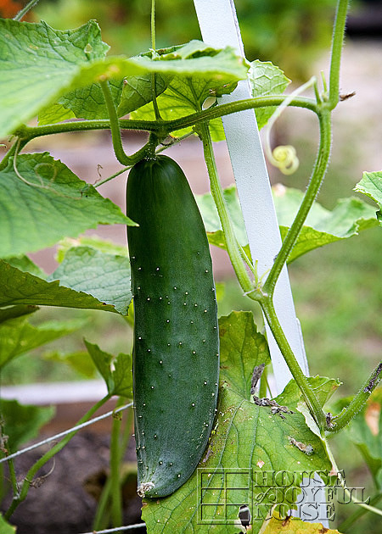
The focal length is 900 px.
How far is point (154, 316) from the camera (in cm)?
51.5
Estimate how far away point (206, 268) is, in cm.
52.1
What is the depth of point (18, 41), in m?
0.489
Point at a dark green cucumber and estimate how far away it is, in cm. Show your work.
Location: (170, 326)
Endpoints: (165, 156), (175, 489)
Apparent size = √((175 - 165)² + (489 - 156)²) = 333 px
Actual size ≈ 19.1 cm
Distance from the camera = focal length × actual size / apparent size = 900 × 19.1 / 333 = 51.6 cm
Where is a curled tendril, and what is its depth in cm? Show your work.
Location: (284, 151)
Endpoints: (278, 168), (313, 76)
Apparent size = √((313 - 278)² + (168 - 76)²) = 98 px
Actual size ≈ 6.4 cm
Distance from the camera = focal length × actual size / apparent size = 900 × 6.4 / 98 = 58.8 cm
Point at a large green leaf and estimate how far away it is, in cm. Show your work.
Location: (285, 211)
Endpoints: (202, 214), (377, 221)
Apparent size = √((377 - 202)² + (221 - 214)²) = 175 px
Actual size ≈ 13.7 cm
Distance from the camera = focal length × actual size / apparent size = 900 × 13.7 / 175 = 70.5 cm
